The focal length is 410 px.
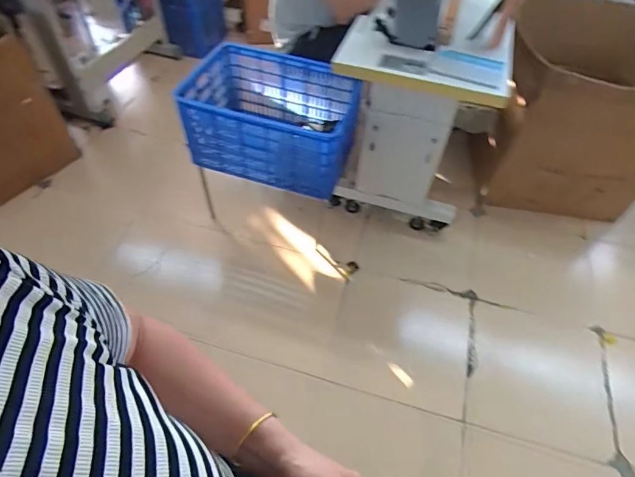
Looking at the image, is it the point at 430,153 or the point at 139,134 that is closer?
the point at 430,153

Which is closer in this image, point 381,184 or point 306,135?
point 306,135

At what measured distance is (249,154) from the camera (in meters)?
1.472

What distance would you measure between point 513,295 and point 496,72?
135.8cm

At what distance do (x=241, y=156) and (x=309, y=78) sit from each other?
39.7cm

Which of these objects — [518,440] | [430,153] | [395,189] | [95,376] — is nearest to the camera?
[95,376]

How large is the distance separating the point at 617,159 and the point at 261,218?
1465 millimetres

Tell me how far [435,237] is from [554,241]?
0.585 m

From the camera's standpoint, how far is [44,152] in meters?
1.710

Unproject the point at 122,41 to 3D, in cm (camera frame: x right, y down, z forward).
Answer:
(-117.5, -118.6, 248.9)

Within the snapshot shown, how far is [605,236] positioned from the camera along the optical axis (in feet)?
6.373

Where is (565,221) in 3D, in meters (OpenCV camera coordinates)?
(1.143, -0.080, 1.900)

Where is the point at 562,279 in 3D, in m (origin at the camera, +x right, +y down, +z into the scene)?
(1.254, 0.210, 2.109)

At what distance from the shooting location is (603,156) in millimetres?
1659

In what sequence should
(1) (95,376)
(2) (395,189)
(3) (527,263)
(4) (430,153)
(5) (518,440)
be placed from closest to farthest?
(1) (95,376) < (5) (518,440) < (4) (430,153) < (2) (395,189) < (3) (527,263)

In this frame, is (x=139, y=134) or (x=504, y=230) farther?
(x=139, y=134)

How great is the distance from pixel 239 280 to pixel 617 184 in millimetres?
1628

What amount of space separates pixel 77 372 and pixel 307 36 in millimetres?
1742

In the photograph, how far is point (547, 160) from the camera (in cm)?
175.2

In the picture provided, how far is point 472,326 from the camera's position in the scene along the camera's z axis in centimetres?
157.7

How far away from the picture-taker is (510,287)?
84.85 inches

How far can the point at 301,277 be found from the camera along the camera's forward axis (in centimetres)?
170.5

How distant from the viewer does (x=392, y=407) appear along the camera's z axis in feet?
4.544
